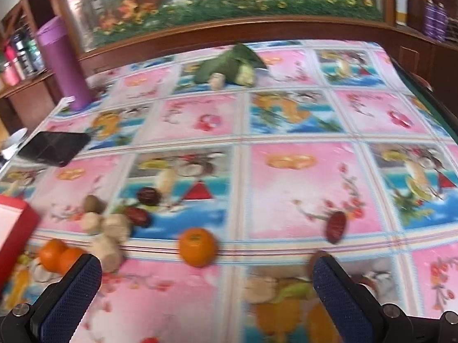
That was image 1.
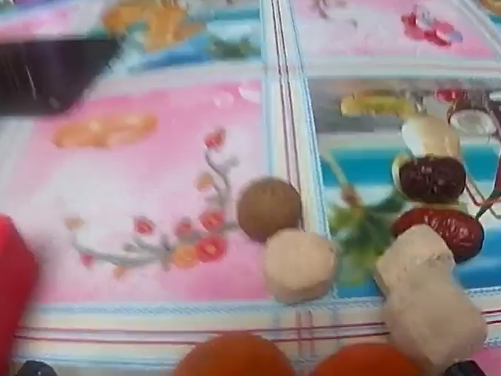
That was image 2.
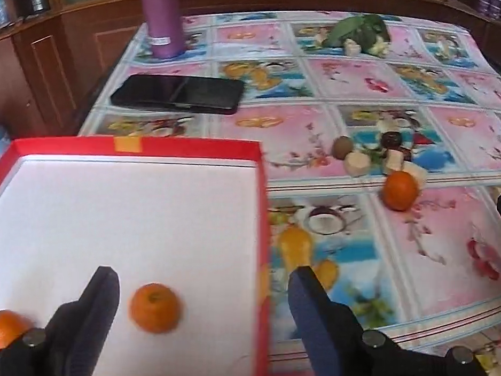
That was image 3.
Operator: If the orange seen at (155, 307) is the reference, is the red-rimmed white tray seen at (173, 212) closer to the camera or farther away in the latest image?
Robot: farther
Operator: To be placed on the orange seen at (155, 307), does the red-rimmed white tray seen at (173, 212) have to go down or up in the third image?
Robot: down
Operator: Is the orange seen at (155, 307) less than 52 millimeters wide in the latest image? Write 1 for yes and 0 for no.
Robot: 1
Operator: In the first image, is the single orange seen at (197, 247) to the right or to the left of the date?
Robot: left
